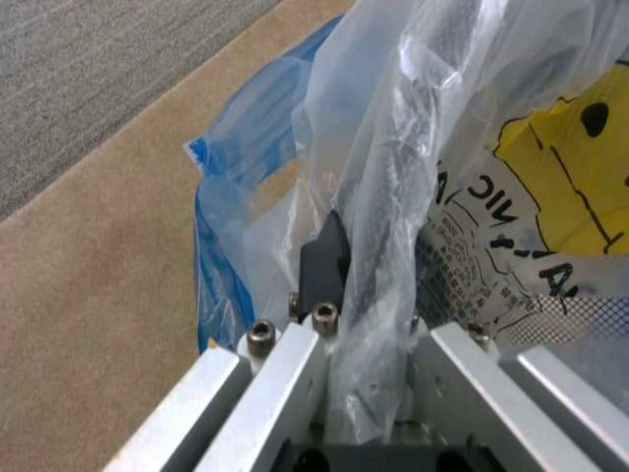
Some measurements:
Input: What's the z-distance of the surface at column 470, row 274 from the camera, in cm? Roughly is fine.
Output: 24cm
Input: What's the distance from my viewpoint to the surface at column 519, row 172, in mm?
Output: 193mm
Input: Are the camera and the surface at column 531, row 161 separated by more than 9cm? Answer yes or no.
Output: yes
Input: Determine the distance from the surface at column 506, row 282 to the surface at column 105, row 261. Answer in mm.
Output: 500mm
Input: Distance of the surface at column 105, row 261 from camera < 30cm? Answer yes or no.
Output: no
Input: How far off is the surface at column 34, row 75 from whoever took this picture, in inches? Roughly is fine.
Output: 22in
